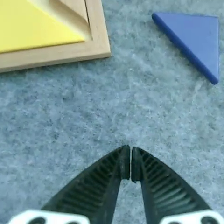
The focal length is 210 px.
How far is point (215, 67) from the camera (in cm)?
15.2
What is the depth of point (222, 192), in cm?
15.7
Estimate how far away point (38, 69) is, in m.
0.143
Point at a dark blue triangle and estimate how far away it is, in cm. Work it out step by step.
Position in the image: (194, 39)
Edge pixels: (181, 51), (217, 17)
Size in the image = sqrt((217 - 181)^2 + (51 - 17)^2) = 50 px
Real size: about 3.9 cm
Depth = focal length * real size / size in the image = 210 * 3.9 / 50 = 16.4 cm
